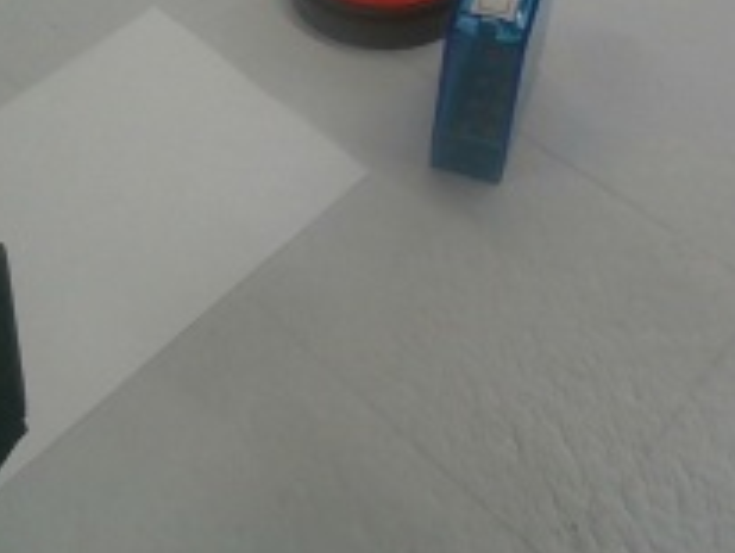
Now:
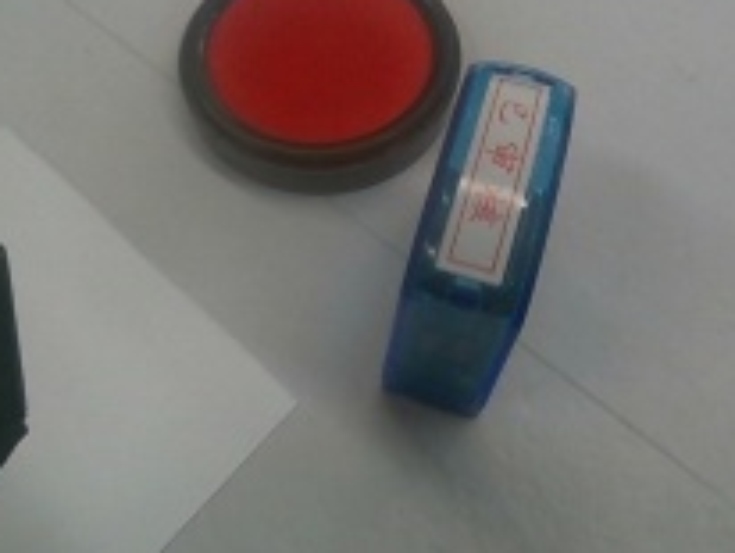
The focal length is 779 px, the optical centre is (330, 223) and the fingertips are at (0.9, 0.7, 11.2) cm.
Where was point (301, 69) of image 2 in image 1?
out of view
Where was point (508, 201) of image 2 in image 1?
out of view
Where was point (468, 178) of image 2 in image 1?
out of view
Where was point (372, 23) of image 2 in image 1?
out of view
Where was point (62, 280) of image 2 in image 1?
[197, 99]
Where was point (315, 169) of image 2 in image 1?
[383, 23]
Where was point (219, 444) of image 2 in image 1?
[310, 196]
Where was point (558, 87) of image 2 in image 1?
out of view
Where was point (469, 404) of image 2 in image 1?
[492, 163]
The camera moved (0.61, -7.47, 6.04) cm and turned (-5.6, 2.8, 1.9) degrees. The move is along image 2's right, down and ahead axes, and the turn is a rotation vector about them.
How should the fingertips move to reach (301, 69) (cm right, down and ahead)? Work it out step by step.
Same point in image 1: out of view, so can't triangulate
Depth ≈ 18.9 cm
Right of the camera = (x - centre x) · depth / focal length = (301 - 330) · 18.9 / 779 = -0.7 cm
Down from the camera = (y - centre y) · depth / focal length = (69 - 223) · 18.9 / 779 = -3.7 cm
From the fingertips = (right, down, depth) - fingertips = (-0.7, -3.7, 18.9) - (0.9, 0.7, 11.2) = (-1.6, -4.4, 7.7) cm
Is that point where the fingertips would close? no
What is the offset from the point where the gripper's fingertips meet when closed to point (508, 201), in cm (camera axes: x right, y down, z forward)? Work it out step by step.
Same point in image 1: out of view, so can't triangulate
Depth ≈ 11.8 cm
Right of the camera = (x - centre x) · depth / focal length = (508 - 330) · 11.8 / 779 = 2.7 cm
Down from the camera = (y - centre y) · depth / focal length = (201 - 223) · 11.8 / 779 = -0.3 cm
From the fingertips = (right, down, depth) - fingertips = (2.7, -0.3, 11.8) - (0.9, 0.7, 11.2) = (1.8, -1.0, 0.6) cm
Is that point where the fingertips would close? maybe
